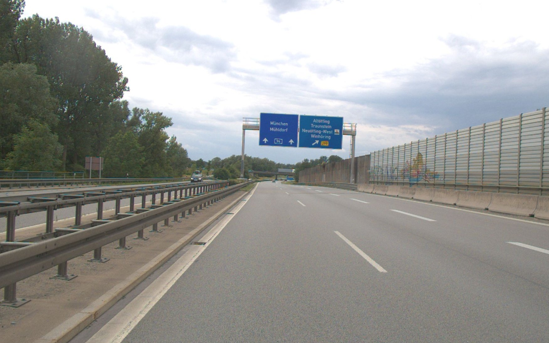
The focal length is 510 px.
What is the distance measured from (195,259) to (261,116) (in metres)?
59.6

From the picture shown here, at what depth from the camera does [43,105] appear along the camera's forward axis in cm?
7170

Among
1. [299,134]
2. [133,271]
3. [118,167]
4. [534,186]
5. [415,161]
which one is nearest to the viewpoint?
[133,271]

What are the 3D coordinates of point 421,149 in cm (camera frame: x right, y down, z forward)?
(1132, -163, 3865)

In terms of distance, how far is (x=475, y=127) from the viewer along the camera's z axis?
94.4ft

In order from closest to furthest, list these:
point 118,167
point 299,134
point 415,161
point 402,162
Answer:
point 415,161 < point 402,162 < point 299,134 < point 118,167

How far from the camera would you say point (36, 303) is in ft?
18.0

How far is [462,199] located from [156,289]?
22928 millimetres

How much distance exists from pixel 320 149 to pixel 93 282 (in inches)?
2480

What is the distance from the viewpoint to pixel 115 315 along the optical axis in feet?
18.0

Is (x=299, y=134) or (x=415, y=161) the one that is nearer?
(x=415, y=161)

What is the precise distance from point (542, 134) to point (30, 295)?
21505mm

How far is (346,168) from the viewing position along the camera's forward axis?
255 feet

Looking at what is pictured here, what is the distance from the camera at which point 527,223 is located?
17.6 m

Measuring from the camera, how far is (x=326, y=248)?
1106 cm

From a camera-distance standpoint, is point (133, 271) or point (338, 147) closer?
point (133, 271)

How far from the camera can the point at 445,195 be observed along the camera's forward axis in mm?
29425

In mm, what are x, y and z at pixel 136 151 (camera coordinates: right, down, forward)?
(-21074, -2887, 77921)

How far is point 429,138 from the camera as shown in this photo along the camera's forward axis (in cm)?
3704

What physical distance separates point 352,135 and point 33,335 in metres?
66.5

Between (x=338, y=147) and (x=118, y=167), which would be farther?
(x=118, y=167)

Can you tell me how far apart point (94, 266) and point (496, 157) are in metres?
23.2

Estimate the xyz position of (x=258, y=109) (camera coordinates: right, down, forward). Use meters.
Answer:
(-2.18, -7.97, 68.61)
